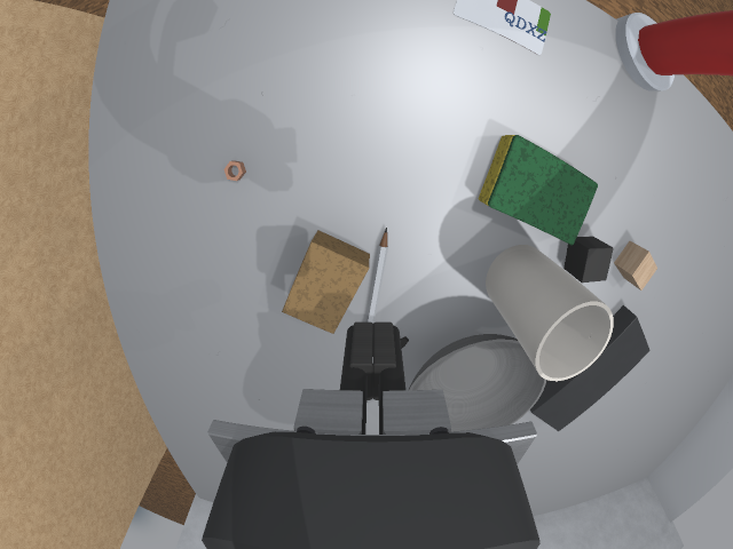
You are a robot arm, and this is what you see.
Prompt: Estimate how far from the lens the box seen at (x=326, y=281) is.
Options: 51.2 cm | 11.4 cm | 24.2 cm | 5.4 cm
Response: 24.2 cm

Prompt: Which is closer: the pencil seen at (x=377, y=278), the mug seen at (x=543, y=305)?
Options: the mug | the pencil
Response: the mug

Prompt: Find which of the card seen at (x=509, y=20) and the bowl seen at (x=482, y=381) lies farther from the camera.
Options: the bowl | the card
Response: the bowl

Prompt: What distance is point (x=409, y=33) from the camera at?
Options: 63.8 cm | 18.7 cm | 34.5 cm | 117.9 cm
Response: 18.7 cm

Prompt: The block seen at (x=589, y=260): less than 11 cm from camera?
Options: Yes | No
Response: No

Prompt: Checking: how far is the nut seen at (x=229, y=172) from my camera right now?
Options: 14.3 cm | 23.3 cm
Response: 23.3 cm

